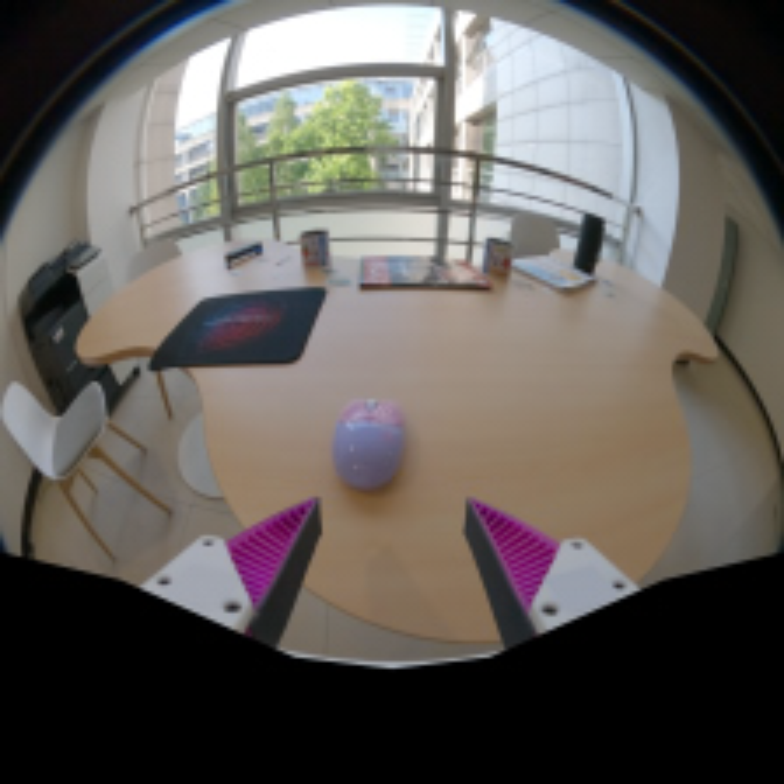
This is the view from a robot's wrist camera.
> Which direction on screen, down or up, brings the small purple mouse to the dark speaker?
Up
> in this photo, which way does the small purple mouse have to slide to end up at the dark speaker: right or left?
Right
> Does the small purple mouse span less than 3 cm in width? Yes or no?
No
> The dark speaker is the target. Does the small purple mouse need to go farther from the camera or closer to it to reach it? Answer with one word.
Farther
